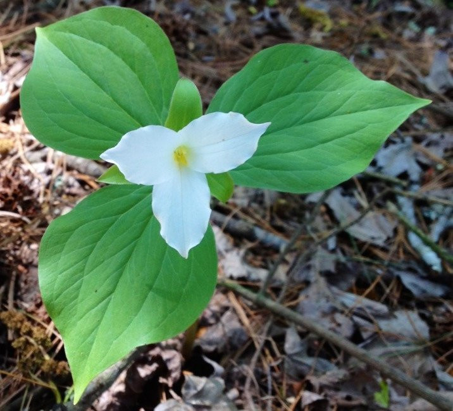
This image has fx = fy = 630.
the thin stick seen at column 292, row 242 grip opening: 0.2 in.
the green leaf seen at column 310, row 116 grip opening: 3.4 in.
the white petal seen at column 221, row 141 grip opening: 1.2 in.
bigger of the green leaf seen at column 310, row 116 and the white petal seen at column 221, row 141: The green leaf.
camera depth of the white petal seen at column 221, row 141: 13.2 in.
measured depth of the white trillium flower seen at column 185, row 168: 13.6 in.
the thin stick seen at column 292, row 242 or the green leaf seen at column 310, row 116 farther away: The thin stick.
